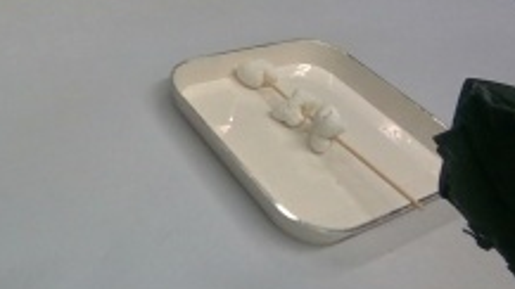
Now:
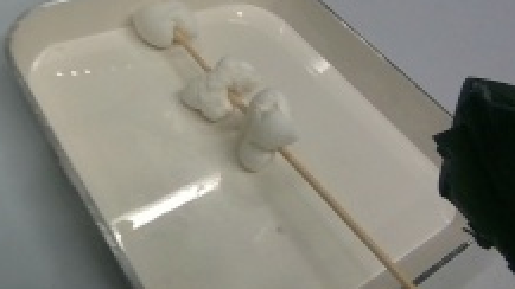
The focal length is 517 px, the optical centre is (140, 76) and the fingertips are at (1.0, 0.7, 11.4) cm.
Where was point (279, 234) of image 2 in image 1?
[338, 185]
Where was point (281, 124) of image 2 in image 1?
[334, 122]
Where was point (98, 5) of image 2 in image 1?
[216, 62]
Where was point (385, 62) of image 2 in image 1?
[403, 97]
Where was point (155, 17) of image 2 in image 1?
[251, 68]
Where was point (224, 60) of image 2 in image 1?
[297, 91]
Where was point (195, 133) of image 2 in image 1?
[282, 134]
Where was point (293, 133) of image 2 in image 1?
[342, 127]
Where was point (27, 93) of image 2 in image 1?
[187, 109]
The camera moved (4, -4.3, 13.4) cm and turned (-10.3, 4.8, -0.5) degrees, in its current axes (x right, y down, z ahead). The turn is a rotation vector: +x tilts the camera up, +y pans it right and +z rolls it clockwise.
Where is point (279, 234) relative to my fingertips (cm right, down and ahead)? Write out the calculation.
Same point in image 1: (338, 185)
Lens distortion: small
With the camera's turn undone = (338, 185) rotated by (10.3, -4.8, 0.5) degrees = (286, 90)
Parallax in y = 90 − 234 = -144 px
Pixels from centre = 90 − 76 = 14 px
Depth = (focal length × move down − pixels from centre × move ahead) ÷ parallax = (517 × (-4.3) − 14 × 13.4) ÷ (-144) = (-2223.1 − 187.6) ÷ (-144) = -2410.7 ÷ (-144) = 16.7 cm
Right of the camera = (x − centre x) × depth ÷ focal length = (279 − 140) × 16.7 ÷ 517 = 4.5 cm
Down from the camera = (y − centre y) × depth ÷ focal length = (234 − 76) × 16.7 ÷ 517 = 5.1 cm
Offset = (right, down, depth) − fingertips = (4.5, 5.1, 16.7) − (1.0, 0.7, 11.4) = (3.5, 4.4, 5.3) cm
If I closed now, would that point be between the fingertips? no
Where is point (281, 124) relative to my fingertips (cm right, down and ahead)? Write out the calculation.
Same point in image 1: (334, 122)
Lens distortion: small
With the camera's turn undone = (334, 122) rotated by (10.3, -4.8, 0.5) degrees = (286, 30)
Parallax in y = 30 − 124 = -94 px
Pixels from centre = 30 − 76 = -46 px
Depth = (focal length × move down − pixels from centre × move ahead) ÷ parallax = (517 × (-4.3) − (-46) × 13.4) ÷ (-94) = (-2223.1 − (-616.4)) ÷ (-94) = -1606.7 ÷ (-94) = 17.1 cm
Right of the camera = (x − centre x) × depth ÷ focal length = (281 − 140) × 17.1 ÷ 517 = 4.7 cm
Down from the camera = (y − centre y) × depth ÷ focal length = (124 − 76) × 17.1 ÷ 517 = 1.6 cm
Offset = (right, down, depth) − fingertips = (4.7, 1.6, 17.1) − (1.0, 0.7, 11.4) = (3.7, 0.9, 5.7) cm
If I closed now, would that point be between the fingertips? no
